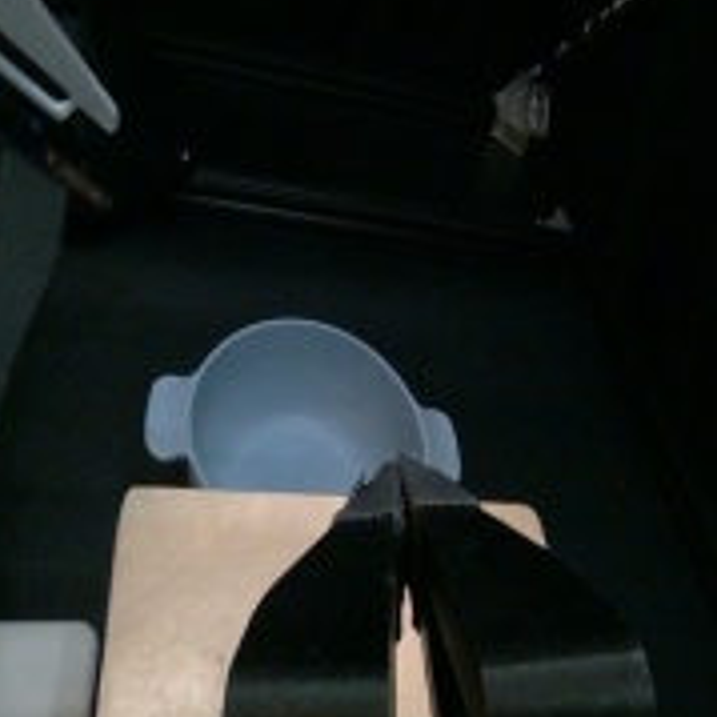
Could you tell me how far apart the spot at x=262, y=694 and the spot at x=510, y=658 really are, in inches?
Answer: 1.2 inches
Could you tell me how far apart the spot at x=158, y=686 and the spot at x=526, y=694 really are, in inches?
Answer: 5.4 inches
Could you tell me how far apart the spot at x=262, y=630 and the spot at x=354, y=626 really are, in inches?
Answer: 0.5 inches
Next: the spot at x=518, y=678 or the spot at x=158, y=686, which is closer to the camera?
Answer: the spot at x=518, y=678
